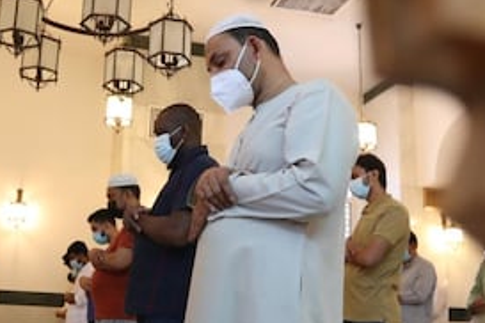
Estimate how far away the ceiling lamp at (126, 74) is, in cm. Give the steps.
Edge pixels: (123, 46), (124, 96)
True size ≈ 30.8 cm
Size in pixels = √((124 - 123)² + (96 - 46)²) = 50 px
Focal length ≈ 680 px
Depth = focal length × true size / size in pixels = 680 × 30.8 / 50 = 418.9 cm
